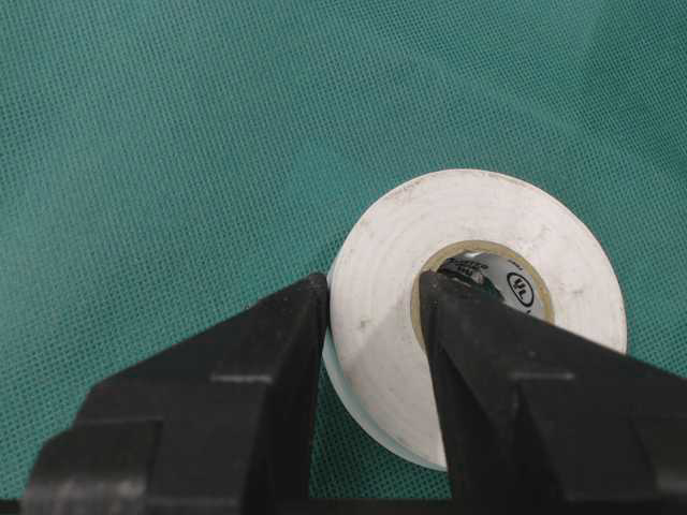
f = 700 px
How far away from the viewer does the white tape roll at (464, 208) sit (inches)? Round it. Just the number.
7
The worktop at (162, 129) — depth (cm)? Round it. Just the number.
18
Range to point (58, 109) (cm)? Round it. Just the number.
18
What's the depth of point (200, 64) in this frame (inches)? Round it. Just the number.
8
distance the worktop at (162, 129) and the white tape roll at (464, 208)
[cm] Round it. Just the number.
8
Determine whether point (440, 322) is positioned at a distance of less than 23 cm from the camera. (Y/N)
Y
